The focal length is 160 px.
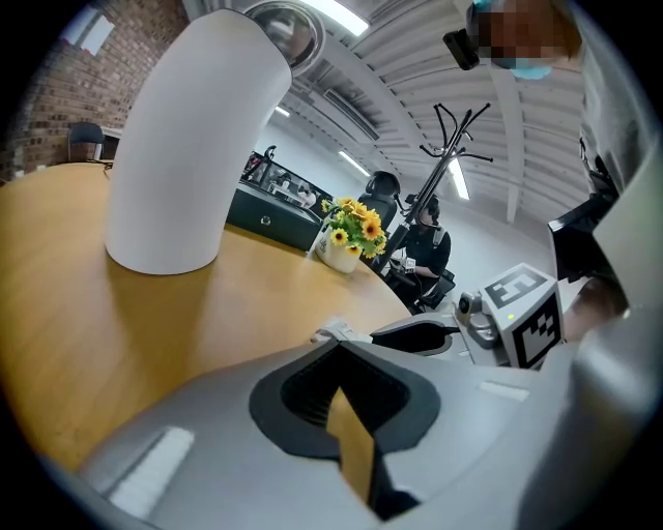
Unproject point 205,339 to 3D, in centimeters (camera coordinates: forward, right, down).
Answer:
(8.7, -9.2, 5.4)

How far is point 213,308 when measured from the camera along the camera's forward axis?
0.112 meters

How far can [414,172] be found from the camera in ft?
11.224

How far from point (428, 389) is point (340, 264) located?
32.6cm

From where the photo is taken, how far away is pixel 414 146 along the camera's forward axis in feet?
7.329

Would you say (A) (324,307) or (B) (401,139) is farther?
(B) (401,139)

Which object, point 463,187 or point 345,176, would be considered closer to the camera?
point 463,187

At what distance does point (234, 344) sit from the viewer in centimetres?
9.8

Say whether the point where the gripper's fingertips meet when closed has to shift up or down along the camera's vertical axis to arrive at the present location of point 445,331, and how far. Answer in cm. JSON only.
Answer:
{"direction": "down", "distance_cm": 2.2}

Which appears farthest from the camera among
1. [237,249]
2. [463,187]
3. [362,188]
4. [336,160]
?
[362,188]

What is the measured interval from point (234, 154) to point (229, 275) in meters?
0.125

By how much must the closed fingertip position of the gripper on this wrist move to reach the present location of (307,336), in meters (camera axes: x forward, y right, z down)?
(0.037, -0.035, 0.020)

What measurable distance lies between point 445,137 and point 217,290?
0.946m

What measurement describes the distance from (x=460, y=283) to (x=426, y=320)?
3.405m

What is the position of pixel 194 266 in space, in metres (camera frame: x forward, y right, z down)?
(0.126, -0.140, 0.003)

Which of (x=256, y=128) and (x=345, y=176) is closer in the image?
(x=256, y=128)

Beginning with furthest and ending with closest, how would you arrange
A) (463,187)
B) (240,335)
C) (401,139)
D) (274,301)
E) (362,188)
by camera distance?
(362,188)
(401,139)
(463,187)
(274,301)
(240,335)

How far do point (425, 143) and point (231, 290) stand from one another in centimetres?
340.2

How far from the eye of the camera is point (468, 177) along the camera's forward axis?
2.280m

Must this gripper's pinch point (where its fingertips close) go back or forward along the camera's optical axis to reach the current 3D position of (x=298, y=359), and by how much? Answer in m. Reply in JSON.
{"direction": "back", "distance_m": 0.032}

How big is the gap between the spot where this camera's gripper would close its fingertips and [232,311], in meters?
0.100

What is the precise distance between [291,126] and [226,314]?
526.6cm

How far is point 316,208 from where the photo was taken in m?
2.991

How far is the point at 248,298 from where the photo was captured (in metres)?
0.147

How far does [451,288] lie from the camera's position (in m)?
2.541

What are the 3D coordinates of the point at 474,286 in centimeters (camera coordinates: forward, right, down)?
(238.3, 267.2, 43.5)

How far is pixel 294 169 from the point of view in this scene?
161.47 inches
